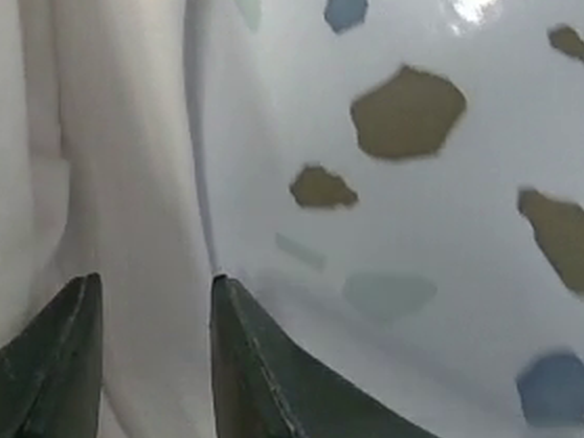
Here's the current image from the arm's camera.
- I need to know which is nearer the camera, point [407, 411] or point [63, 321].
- Point [63, 321].
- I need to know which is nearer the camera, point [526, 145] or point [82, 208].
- Point [526, 145].
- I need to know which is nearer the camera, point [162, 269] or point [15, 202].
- Point [15, 202].
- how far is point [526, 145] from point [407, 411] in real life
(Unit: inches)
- Approx. 2.2 inches.
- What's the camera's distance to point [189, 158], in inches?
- Approx. 6.1 inches.
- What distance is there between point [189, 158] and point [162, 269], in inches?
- Approx. 1.1 inches.
